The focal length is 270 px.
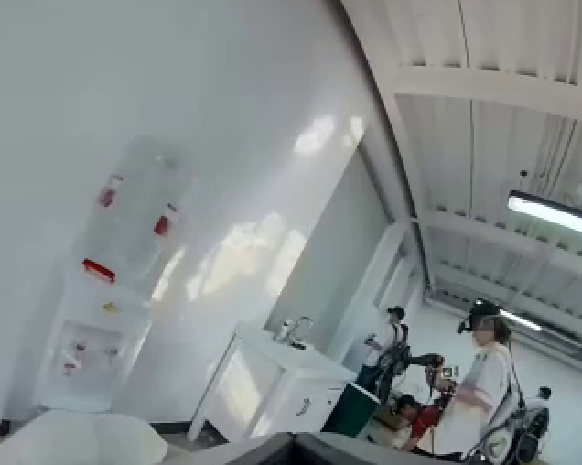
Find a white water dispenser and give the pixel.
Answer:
[119,291]

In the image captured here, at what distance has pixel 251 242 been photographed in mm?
1520

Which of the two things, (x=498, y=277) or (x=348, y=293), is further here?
(x=498, y=277)

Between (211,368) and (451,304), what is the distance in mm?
4618

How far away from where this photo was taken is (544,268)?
2778 millimetres

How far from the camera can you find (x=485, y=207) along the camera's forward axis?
106.03 inches

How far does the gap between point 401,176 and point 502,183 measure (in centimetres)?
96.7

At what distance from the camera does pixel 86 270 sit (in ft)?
2.358

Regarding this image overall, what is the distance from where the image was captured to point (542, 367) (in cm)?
338.0

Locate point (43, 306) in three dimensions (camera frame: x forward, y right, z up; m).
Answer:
(0.776, -0.902, -0.219)

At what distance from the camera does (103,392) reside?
2.324ft

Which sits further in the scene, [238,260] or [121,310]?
[238,260]

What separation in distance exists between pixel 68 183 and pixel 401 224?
3361 millimetres

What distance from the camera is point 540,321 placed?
3.472m

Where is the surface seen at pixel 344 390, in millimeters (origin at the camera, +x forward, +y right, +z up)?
(2134, 489, -1375)

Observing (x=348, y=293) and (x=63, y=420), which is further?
(x=348, y=293)

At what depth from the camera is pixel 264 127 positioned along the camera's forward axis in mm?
1406

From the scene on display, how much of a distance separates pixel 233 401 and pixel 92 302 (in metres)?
1.069
